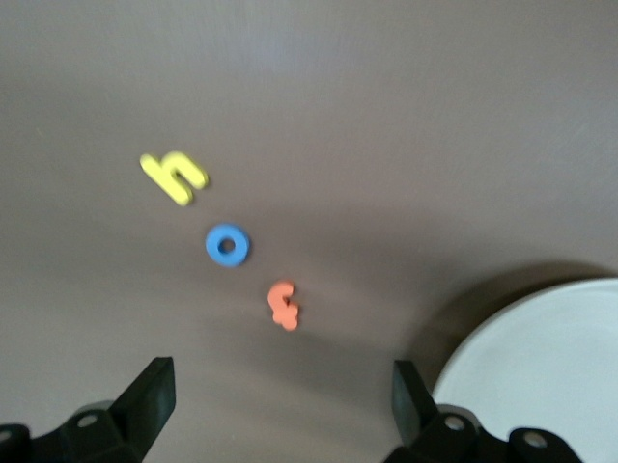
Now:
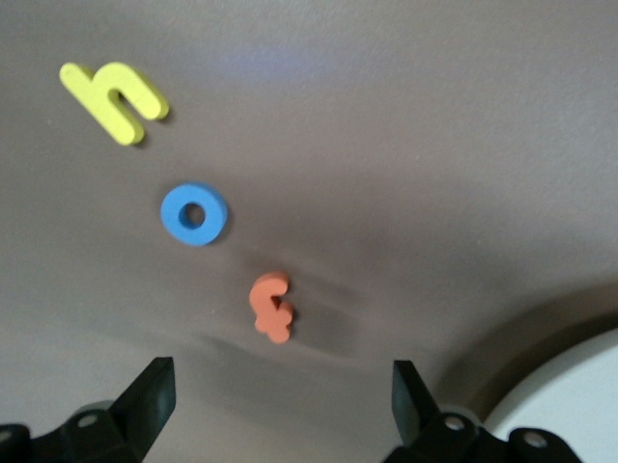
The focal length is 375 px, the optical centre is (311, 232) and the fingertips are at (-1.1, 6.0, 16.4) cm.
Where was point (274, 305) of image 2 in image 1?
[285, 303]
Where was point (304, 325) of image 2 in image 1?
[307, 316]
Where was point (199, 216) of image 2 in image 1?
[231, 246]
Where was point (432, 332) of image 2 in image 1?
[398, 311]
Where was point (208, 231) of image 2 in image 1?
[237, 255]
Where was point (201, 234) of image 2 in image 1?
[232, 258]
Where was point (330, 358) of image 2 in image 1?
[327, 339]
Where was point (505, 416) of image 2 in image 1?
[456, 358]
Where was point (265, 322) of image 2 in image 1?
[279, 316]
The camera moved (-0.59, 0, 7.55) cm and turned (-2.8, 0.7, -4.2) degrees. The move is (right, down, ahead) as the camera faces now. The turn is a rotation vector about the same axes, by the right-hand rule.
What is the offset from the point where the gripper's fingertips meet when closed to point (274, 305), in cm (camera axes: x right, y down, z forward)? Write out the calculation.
Match in image 1: (285, 303)
Lens distortion: small
With the camera's turn undone = (285, 303) rotated by (2.8, -0.7, 4.2) degrees = (276, 282)
Disparity in y = 282 - 305 = -23 px
Pixels from centre = 282 - 232 = 50 px
Depth = (focal length × move down - pixels from centre × move ahead) / disparity = (375 × 0 - 50 × 7.55) / (-23) = (0 - 377.5) / (-23) = -377.5 / (-23) = 16.4 cm
Right of the camera = (x - centre x) × depth / focal length = (274 - 311) × 16.4 / 375 = -1.6 cm
Down from the camera = (y - centre y) × depth / focal length = (305 - 232) × 16.4 / 375 = 3.2 cm
Offset = (right, down, depth) - fingertips = (-1.6, 3.2, 16.4) - (-1.1, 6.0, 16.4) = (-0.5, -2.8, 0.0) cm
Between the fingers? no
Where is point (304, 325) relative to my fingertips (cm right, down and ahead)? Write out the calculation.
Match in image 1: (307, 316)
Lens distortion: small
With the camera's turn undone = (307, 316) rotated by (2.8, -0.7, 4.2) degrees = (297, 296)
Disparity in y = 296 - 325 = -29 px
Pixels from centre = 296 - 232 = 64 px
Depth = (focal length × move down - pixels from centre × move ahead) / disparity = (375 × 0 - 64 × 7.55) / (-29) = (0 - 483.2) / (-29) = -483.2 / (-29) = 16.7 cm
Right of the camera = (x - centre x) × depth / focal length = (304 - 311) × 16.7 / 375 = -0.3 cm
Down from the camera = (y - centre y) × depth / focal length = (325 - 232) × 16.7 / 375 = 4.1 cm
Offset = (right, down, depth) - fingertips = (-0.3, 4.1, 16.7) - (-1.1, 6.0, 16.4) = (0.8, -1.9, 0.3) cm
Between the fingers? maybe
